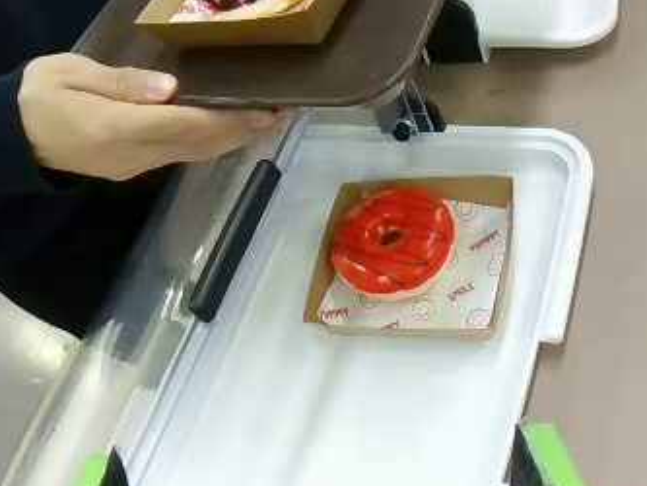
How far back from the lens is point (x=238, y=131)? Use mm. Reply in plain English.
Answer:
The range from the camera to point (x=238, y=131) is 394 millimeters.
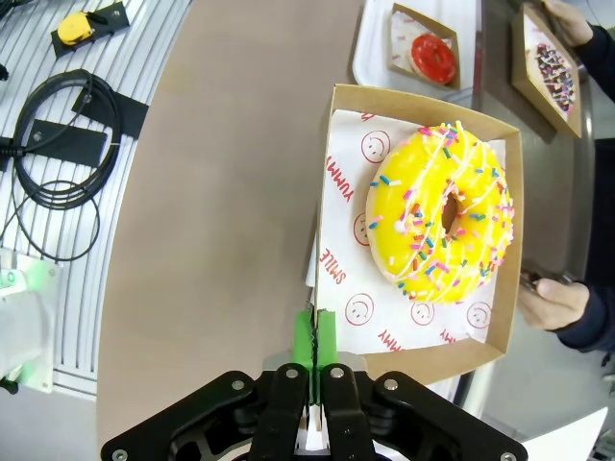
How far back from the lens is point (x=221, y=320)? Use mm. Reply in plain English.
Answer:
The range from the camera to point (x=221, y=320) is 435 millimeters.
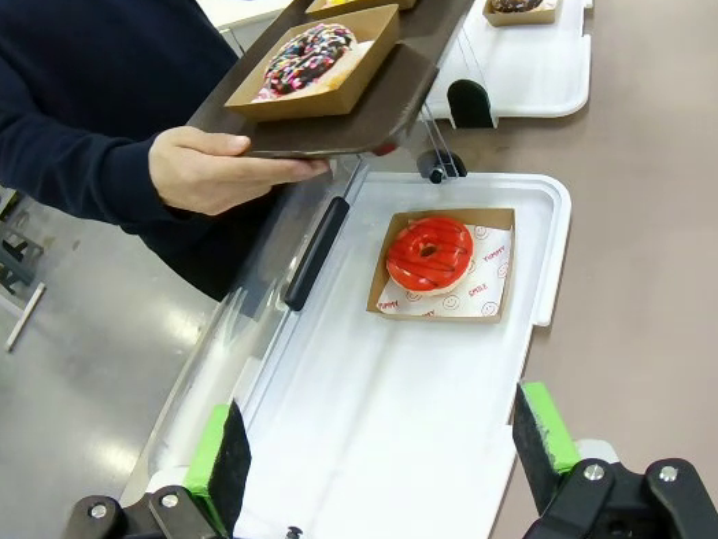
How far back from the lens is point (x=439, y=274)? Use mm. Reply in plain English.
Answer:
The range from the camera to point (x=439, y=274) is 500 millimeters.
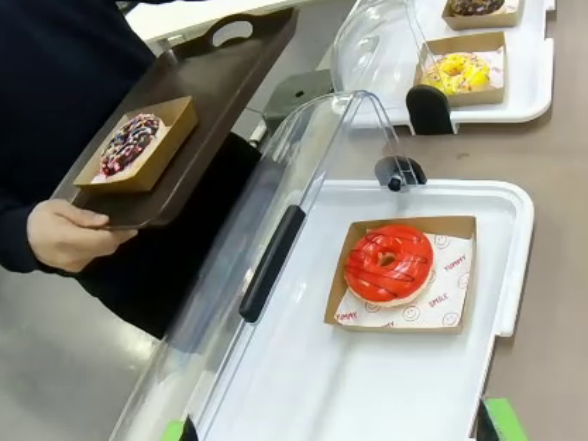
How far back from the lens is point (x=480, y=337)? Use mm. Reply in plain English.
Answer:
The range from the camera to point (x=480, y=337) is 440 millimeters.
